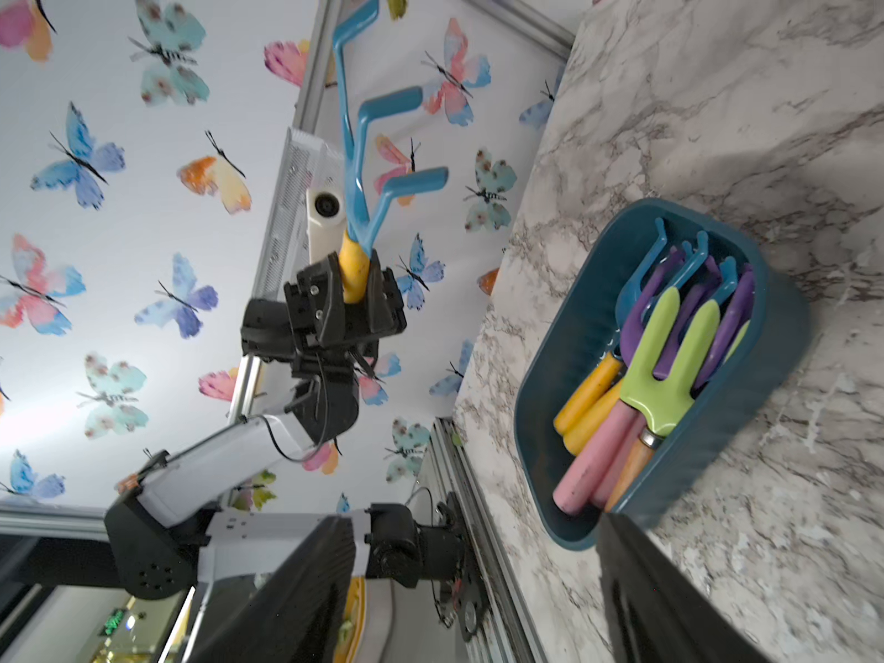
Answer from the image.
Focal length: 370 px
> Forward distance along the gripper's axis, fingertips to the pink handle at column 584, row 475?
a. 0.636 meters b. 0.319 meters c. 0.161 meters
c
> Tell me the sideways distance I'd have to cover to line up with the pink handle at column 584, row 475.
a. left by 0.097 meters b. right by 0.097 meters
b
